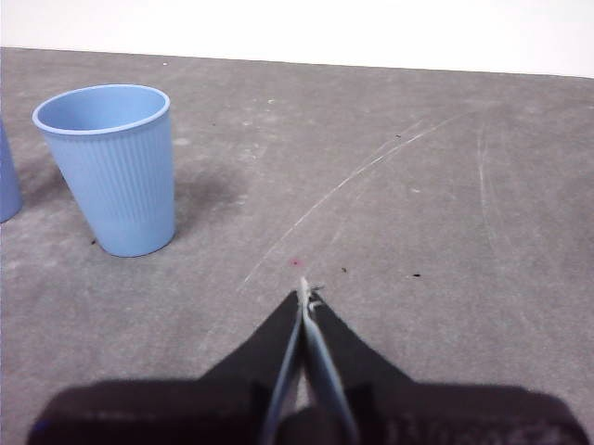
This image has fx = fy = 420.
- Work out how far the cup at (112,167) is from the camera's viewpoint.
- 26.2 cm.
- Quick one: depth of the point at (393,335)?
- 25.8 cm.
- Tell me how far into the scene the point at (10,187) sits, measured from the camera.
- 33.7 cm.
- Find the distance between the point at (393,335) and the cup at (112,167).
- 20.3 cm.
- what is distance between the point at (54,72) and the point at (10,187)
- 39.0 cm.
- Which lies at the greater depth: the point at (54,72) or the point at (260,177)?
- The point at (54,72).
